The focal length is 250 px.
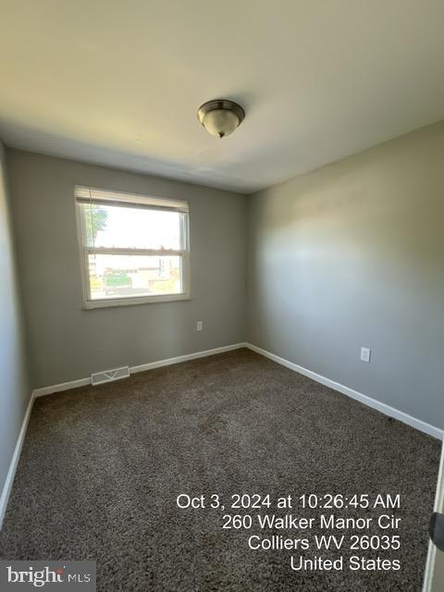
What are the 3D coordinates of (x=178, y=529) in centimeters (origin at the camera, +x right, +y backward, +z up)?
(-21, -120, -114)

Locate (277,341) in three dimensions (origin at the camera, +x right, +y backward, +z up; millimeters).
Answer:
(718, -3219, -598)

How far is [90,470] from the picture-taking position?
155cm

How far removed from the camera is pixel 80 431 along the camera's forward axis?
1.92 meters

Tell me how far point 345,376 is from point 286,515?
150 centimetres

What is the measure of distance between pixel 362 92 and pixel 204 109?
914 mm

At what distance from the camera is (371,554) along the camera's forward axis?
3.65ft

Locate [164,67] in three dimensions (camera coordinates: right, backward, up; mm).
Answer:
(-290, -1237, 1148)

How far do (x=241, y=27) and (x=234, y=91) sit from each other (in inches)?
14.8

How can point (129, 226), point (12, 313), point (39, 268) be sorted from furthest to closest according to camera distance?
point (129, 226), point (39, 268), point (12, 313)

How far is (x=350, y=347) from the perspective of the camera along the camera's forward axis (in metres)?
2.39

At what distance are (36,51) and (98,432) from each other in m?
2.32

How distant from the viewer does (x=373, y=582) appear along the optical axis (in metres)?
1.01

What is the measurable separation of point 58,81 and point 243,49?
100cm

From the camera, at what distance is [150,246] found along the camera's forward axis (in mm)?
2854

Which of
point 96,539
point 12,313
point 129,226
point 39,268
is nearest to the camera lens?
point 96,539

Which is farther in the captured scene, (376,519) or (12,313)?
(12,313)

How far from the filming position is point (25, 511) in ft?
4.21

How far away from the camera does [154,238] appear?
2.89m

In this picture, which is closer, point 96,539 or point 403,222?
point 96,539

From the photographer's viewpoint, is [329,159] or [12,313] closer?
[12,313]

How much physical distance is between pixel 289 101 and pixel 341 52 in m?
0.37

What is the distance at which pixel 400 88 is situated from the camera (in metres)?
1.38
